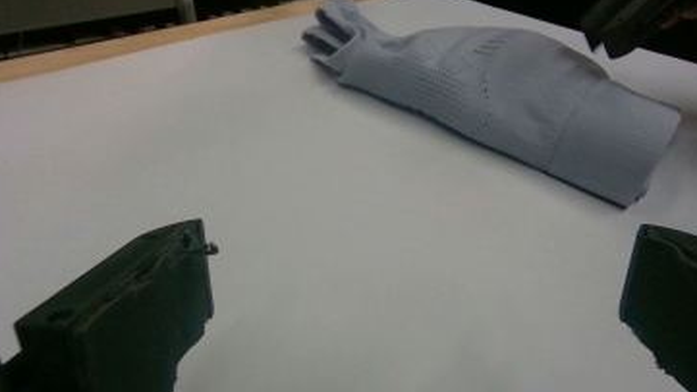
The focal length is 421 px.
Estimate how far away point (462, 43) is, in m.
0.32
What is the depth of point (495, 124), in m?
0.29
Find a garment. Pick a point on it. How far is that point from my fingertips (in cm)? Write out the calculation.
Where the fingertips would meet: pixel (412, 250), depth ≈ 11.4 cm
Garment: pixel (508, 97), depth ≈ 29.3 cm
Ahead = object depth − fingertip depth = 29.3 − 11.4 = 17.9 cm
Right of the fingertips ≈ 8.3 cm
Down from the fingertips ≈ -9.5 cm
Total distance = √(ahead² + right² + down²) = √(17.9² + 8.3² + (-9.5)²) = 21.9 cm
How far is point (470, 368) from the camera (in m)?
0.17
